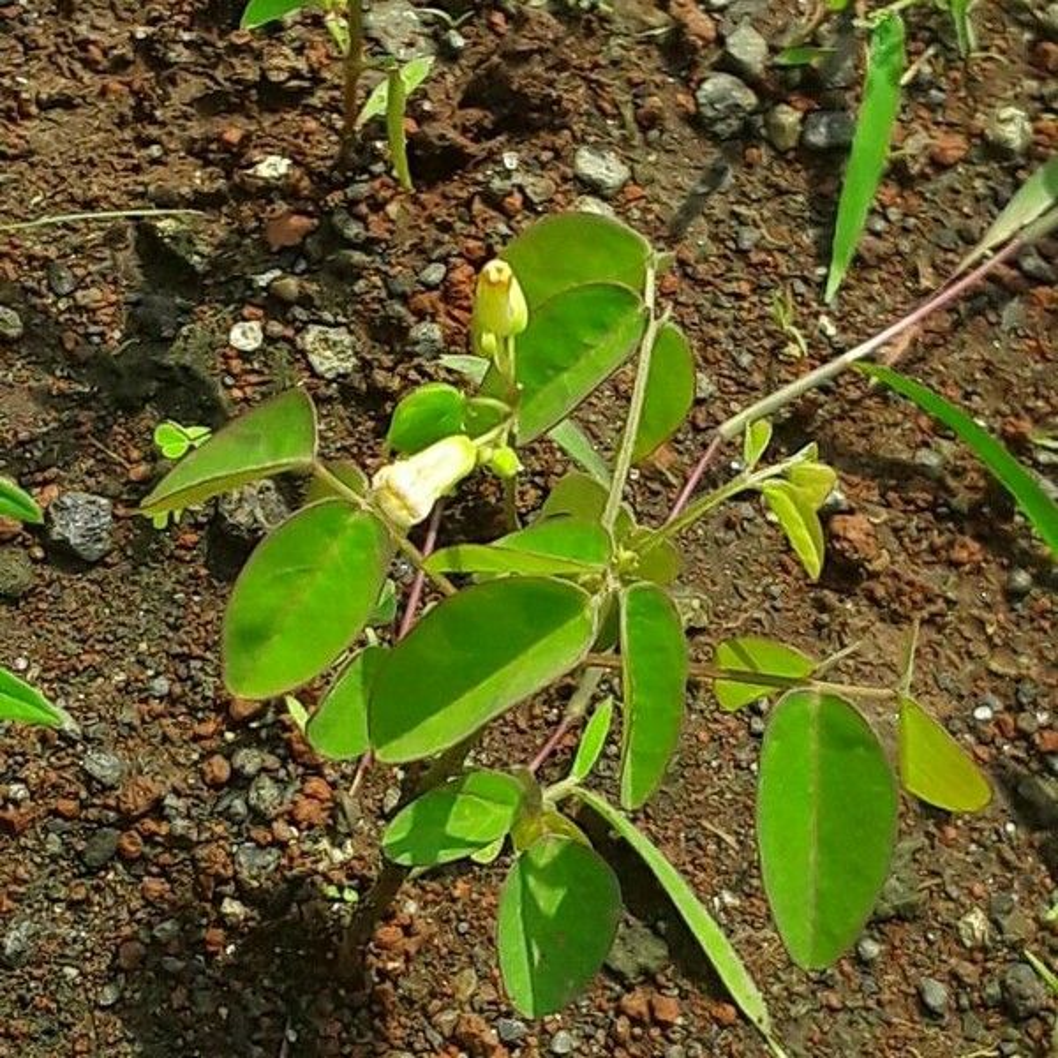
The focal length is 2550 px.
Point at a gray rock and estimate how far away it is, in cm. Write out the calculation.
Position in the image: (251, 512)
Edge pixels: (219, 526), (283, 498)
Apparent size = √((283 − 219)² + (526 − 498)²) = 70 px
True size ≈ 1.3 cm
Distance = focal length × true size ÷ apparent size = 2550 × 1.3 ÷ 70 = 47.4 cm
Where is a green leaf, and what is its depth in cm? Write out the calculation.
Position in the image: (868, 141)
Edge pixels: (829, 300), (896, 14)
Apparent size = √((896 − 829)² + (300 − 14)²) = 294 px
True size ≈ 5.8 cm
Distance = focal length × true size ÷ apparent size = 2550 × 5.8 ÷ 294 = 50.3 cm
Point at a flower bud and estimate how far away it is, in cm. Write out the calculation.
Position in the image: (422, 480)
Edge pixels: (379, 508), (473, 443)
Apparent size = √((473 − 379)² + (508 − 443)²) = 114 px
True size ≈ 1.5 cm
Distance = focal length × true size ÷ apparent size = 2550 × 1.5 ÷ 114 = 33.6 cm
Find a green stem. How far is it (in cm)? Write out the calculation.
Position in the image: (635, 406)
Edge pixels: (610, 529), (653, 268)
Apparent size = √((653 − 610)² + (529 − 268)²) = 265 px
True size ≈ 3.7 cm
Distance = focal length × true size ÷ apparent size = 2550 × 3.7 ÷ 265 = 35.6 cm
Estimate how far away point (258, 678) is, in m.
0.343
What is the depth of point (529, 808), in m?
0.372
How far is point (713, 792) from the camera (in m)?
0.468
